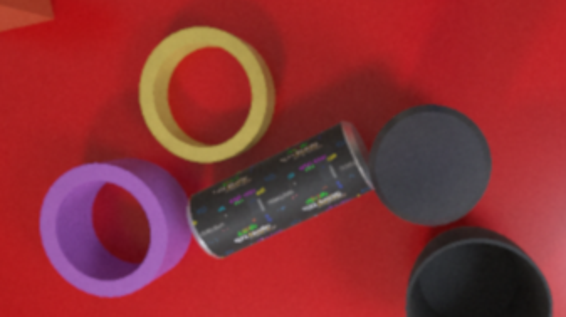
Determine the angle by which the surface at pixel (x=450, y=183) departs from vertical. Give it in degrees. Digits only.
90
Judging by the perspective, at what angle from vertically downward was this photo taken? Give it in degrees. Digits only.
14
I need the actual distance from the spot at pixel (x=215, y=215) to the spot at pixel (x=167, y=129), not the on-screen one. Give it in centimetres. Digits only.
8.0
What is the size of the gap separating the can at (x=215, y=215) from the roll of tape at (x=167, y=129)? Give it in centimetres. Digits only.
1.3
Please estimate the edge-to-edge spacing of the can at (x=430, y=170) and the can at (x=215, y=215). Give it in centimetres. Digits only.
0.6
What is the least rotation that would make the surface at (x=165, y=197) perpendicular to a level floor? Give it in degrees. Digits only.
1
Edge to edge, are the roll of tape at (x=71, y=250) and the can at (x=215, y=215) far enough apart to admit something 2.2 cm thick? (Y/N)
N
